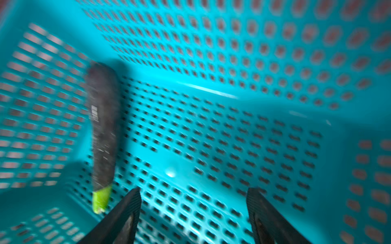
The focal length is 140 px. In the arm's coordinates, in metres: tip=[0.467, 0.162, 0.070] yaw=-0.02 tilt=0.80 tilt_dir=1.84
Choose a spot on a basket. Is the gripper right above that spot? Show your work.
Basket: at (232, 42)
Going straight down, the gripper lands at: (208, 186)
Gap right in the picture ≈ 0.034 m
Gap up in the picture ≈ 0.106 m
Picture right, in the arm's axes = (cos(yaw), sin(yaw)) = (cos(-0.02), sin(-0.02)) = (1.000, -0.020)
Picture up, in the arm's axes = (-sin(yaw), cos(yaw)) = (0.020, 1.000)
Move = gap right * picture right + gap up * picture up = 0.034 * (1.000, -0.020) + 0.106 * (0.020, 1.000) = (0.036, 0.105) m
New position = tip + move = (0.467, 0.162) + (0.036, 0.105) = (0.503, 0.267) m
Distance to move = sqrt(0.036^2 + 0.105^2) = 0.111 m
Lined up (within 0.02 m)? 0.111 >= 0.02, so no
